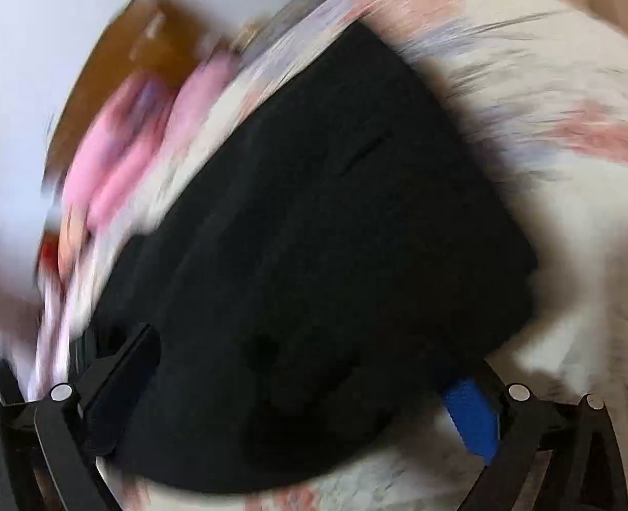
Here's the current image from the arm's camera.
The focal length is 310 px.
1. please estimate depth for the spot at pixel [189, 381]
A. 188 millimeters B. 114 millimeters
A.
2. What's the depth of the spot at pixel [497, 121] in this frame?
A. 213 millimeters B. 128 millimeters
B.
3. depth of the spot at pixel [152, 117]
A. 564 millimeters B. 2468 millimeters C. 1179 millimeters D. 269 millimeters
C.
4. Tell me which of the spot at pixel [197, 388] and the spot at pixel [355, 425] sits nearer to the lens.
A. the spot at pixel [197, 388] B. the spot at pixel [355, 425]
B.
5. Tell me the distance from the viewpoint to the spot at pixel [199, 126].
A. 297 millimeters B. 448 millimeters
B.
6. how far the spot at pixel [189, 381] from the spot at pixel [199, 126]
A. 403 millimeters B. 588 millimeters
A.
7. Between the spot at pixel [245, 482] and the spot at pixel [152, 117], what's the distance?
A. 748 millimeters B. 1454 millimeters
B.
